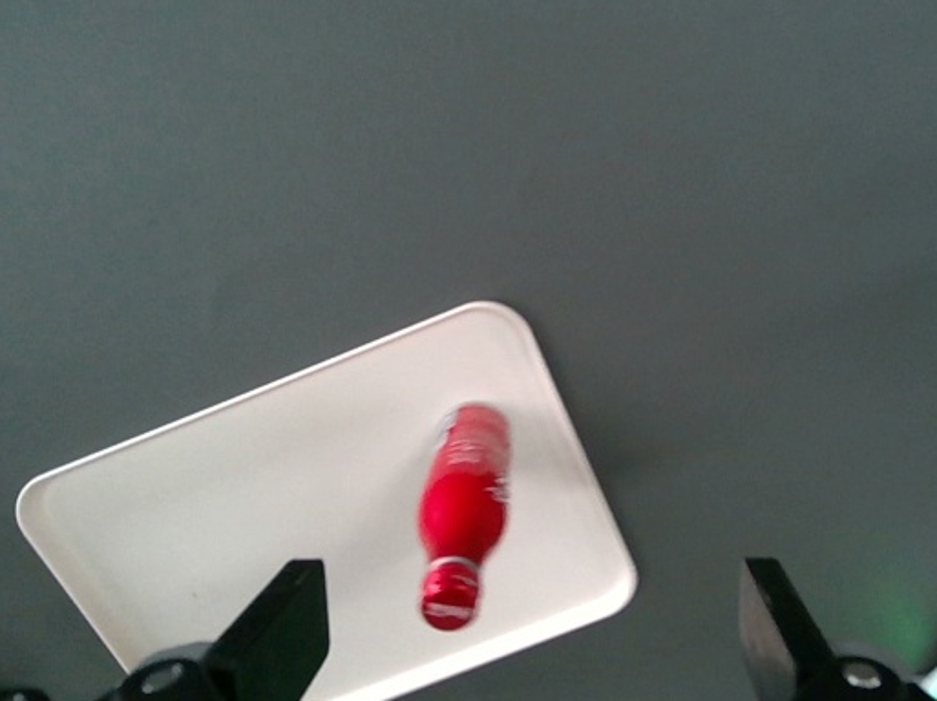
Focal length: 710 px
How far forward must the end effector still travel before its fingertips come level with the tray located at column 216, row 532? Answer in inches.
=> Around 12.3 in to go.
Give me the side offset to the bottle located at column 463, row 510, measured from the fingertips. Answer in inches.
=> Probably 1.7 in to the left.
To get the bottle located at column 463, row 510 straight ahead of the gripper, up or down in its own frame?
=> Go down.
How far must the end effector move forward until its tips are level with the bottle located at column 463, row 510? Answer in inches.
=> About 6.9 in.
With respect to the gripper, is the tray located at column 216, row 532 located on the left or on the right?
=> That's left.
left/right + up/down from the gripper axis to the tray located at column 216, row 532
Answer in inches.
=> You'd move 9.3 in to the left and 5.0 in down.
